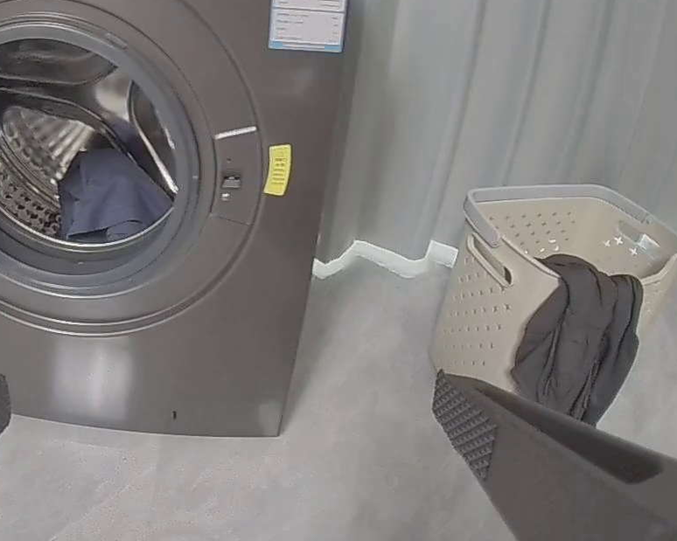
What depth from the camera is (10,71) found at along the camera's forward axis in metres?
0.551

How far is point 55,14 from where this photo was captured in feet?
1.000

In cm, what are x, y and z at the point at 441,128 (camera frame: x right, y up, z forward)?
(24.2, 31.1, 101.2)

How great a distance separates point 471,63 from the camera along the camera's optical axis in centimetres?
94.0

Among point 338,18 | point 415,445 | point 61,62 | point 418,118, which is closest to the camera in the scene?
point 338,18

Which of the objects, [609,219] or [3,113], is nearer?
[3,113]

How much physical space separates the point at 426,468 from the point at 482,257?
1.146 ft

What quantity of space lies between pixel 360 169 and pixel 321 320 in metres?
0.353

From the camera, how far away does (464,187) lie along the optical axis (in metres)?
1.155

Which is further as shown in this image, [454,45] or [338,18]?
[454,45]

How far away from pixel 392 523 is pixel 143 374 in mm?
422

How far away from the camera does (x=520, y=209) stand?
852 millimetres

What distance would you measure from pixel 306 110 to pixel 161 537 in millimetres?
587

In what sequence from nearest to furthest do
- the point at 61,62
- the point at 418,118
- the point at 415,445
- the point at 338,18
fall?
the point at 338,18
the point at 61,62
the point at 415,445
the point at 418,118

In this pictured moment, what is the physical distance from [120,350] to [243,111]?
362mm

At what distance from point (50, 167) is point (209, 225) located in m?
0.423

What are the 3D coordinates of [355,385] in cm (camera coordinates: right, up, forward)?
(3.5, -21.6, 87.6)

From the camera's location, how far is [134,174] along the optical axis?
24.10 inches

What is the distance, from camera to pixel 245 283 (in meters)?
0.522

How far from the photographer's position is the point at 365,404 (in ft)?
2.772

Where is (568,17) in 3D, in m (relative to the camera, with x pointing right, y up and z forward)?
(0.591, 0.561, 0.963)

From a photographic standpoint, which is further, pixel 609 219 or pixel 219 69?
pixel 609 219

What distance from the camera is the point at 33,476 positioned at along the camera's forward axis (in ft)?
1.875
